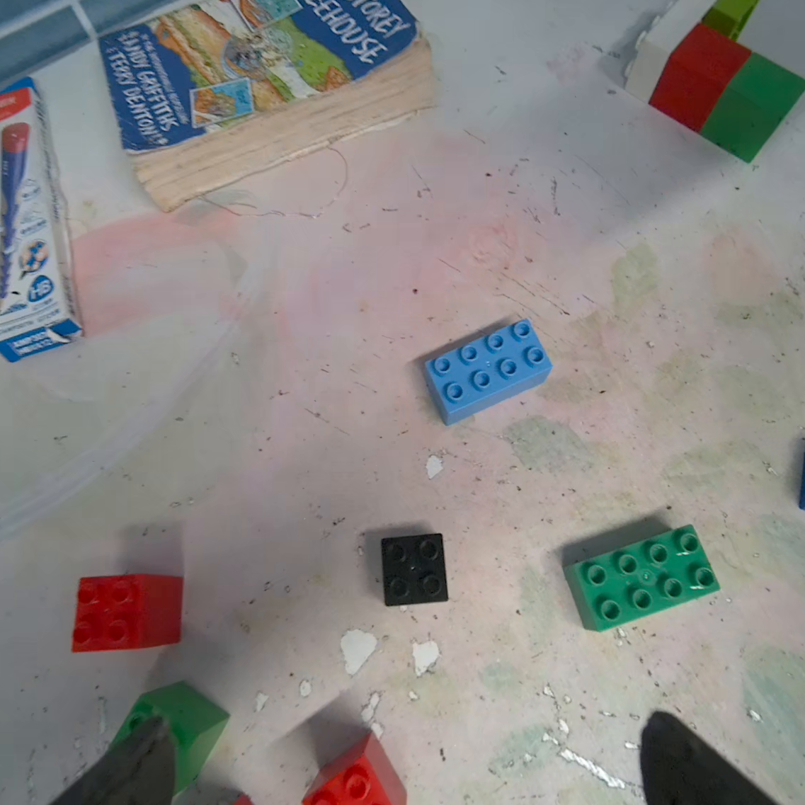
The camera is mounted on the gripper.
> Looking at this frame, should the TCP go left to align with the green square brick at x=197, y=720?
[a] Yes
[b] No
a
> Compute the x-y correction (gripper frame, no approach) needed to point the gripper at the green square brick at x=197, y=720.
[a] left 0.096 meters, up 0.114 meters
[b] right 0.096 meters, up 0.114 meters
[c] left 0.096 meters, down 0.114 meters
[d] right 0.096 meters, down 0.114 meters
c
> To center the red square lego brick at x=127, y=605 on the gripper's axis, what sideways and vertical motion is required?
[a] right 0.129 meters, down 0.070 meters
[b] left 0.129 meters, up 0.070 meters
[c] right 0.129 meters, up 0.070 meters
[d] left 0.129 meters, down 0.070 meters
d
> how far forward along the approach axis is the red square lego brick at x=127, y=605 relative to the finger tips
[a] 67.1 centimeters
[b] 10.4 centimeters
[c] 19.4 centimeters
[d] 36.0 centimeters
b
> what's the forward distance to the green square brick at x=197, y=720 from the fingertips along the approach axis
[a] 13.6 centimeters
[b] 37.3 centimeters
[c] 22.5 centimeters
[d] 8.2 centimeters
d
